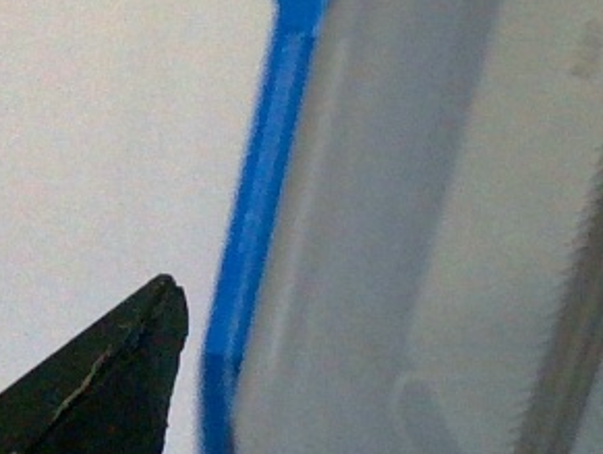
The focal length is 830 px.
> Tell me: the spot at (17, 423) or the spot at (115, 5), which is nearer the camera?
The spot at (17, 423).
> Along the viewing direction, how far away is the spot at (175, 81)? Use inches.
19 in.
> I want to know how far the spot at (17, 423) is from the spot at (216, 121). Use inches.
16 in.
